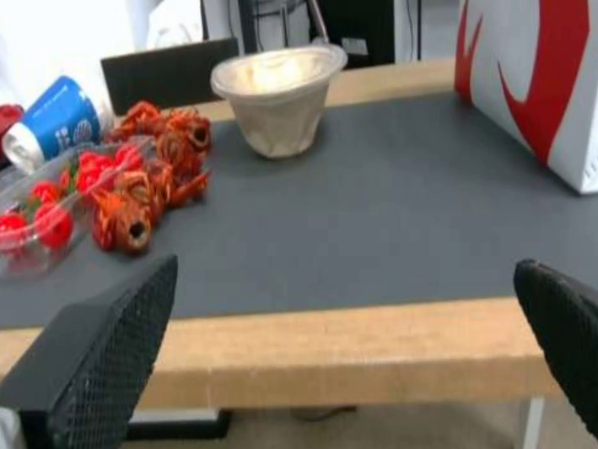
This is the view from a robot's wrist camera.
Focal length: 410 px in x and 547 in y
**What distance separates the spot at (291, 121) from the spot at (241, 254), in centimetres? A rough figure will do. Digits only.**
15

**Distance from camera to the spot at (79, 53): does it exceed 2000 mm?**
No.

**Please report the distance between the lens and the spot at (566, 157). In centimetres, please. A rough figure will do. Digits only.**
30

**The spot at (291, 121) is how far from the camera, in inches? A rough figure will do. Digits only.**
16

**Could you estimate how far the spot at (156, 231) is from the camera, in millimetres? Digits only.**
349

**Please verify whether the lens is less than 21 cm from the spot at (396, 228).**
No.

